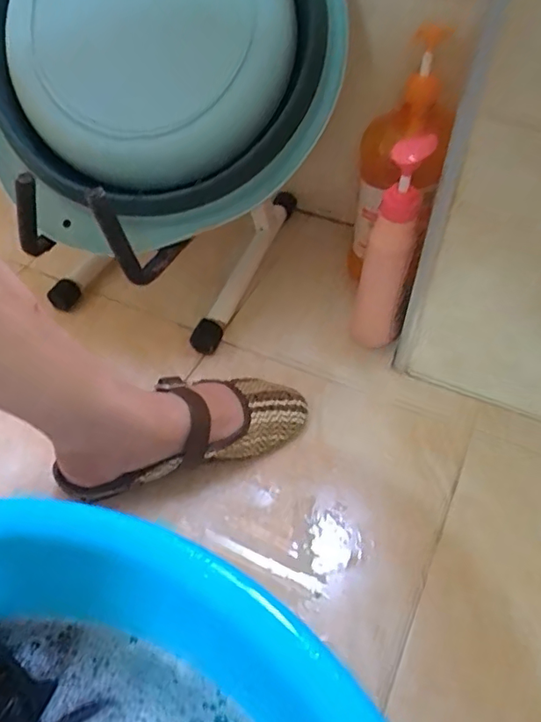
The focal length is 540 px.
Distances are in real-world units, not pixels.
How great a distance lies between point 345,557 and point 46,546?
263 mm

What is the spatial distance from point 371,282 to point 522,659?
1.184 ft

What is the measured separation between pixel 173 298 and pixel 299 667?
495 millimetres

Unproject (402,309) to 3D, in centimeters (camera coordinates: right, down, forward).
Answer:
(14.1, -5.5, 58.0)

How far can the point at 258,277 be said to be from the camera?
0.759 m

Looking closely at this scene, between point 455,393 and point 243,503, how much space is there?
256 mm

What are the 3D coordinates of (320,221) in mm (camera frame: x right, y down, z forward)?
(73, -204, 795)

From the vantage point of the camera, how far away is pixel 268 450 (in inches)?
21.04

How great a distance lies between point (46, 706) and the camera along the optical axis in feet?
1.090

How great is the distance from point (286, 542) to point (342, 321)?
269mm

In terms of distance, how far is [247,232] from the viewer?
2.361ft

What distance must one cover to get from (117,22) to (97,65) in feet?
0.171

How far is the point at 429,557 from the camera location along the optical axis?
471 mm

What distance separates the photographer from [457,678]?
41.5cm

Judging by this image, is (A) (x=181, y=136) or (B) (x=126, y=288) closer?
(A) (x=181, y=136)

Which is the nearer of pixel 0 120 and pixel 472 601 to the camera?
pixel 472 601

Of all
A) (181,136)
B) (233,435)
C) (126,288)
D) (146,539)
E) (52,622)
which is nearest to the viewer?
(146,539)

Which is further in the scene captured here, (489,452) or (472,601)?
(489,452)

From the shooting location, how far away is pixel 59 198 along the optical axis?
1.812 feet

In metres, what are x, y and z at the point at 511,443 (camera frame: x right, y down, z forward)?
(0.239, 0.081, 0.539)

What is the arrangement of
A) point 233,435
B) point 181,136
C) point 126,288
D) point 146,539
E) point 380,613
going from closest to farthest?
point 146,539 → point 380,613 → point 233,435 → point 181,136 → point 126,288

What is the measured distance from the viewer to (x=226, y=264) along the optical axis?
75.1 cm

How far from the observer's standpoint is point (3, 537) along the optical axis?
12.48 inches
